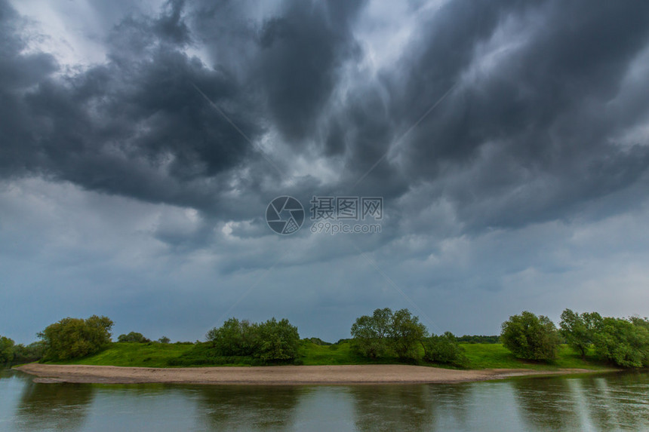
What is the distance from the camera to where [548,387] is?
4650 centimetres

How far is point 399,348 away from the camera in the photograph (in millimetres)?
75312

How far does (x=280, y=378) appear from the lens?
2373 inches

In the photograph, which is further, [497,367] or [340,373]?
[497,367]

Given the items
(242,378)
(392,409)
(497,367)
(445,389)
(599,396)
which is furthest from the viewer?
(497,367)

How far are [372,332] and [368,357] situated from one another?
701 centimetres

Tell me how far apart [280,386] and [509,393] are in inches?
1440

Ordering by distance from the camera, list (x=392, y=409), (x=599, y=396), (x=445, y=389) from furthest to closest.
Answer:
1. (x=445, y=389)
2. (x=599, y=396)
3. (x=392, y=409)

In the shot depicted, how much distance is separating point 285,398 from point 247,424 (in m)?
14.9

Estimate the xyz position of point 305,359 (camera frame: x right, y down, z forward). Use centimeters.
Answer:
(-514, 3826, 7800)

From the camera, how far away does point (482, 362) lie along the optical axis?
79.6m

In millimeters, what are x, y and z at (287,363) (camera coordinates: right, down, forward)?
(-9259, 37226, 73938)

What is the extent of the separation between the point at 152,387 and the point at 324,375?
3271 cm

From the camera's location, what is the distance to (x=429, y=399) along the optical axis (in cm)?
3703

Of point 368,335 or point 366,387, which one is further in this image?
point 368,335

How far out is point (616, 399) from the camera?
35250mm

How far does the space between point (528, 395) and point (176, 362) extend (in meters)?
78.0

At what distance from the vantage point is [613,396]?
121 feet

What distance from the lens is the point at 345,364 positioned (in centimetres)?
7406

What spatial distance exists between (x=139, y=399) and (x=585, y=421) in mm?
49882

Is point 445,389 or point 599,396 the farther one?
point 445,389

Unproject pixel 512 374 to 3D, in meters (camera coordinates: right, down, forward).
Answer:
(45.01, 37.89, 69.88)

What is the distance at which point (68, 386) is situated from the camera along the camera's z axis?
53.2 metres
